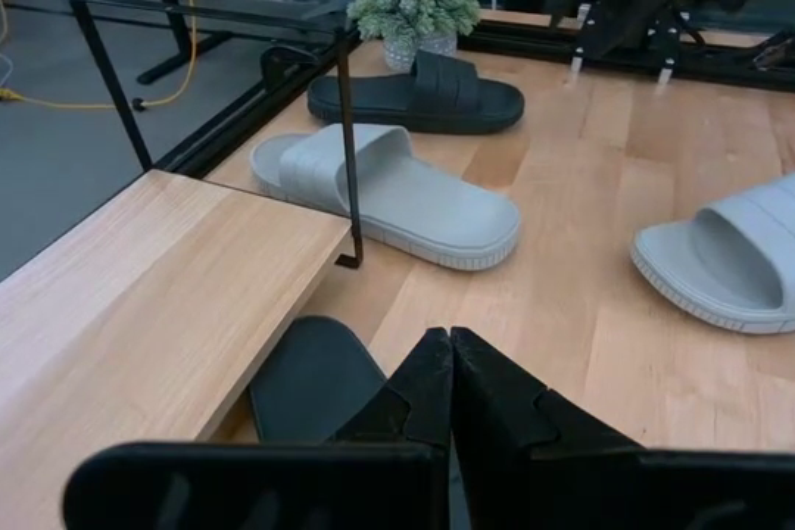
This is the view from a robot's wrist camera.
**Looking at the image, how far left or right of the fingertips is the pale grey slide located at (753, 265)? Round it.**
right by 9 inches

**From the camera, how far is the strap located at (445, 93)? Round it.**
20 inches

**After a 10 inches push forward along its pointing axis, is the end effector still shy of the pale grey slide located at (753, 265)? Yes or no?**
no

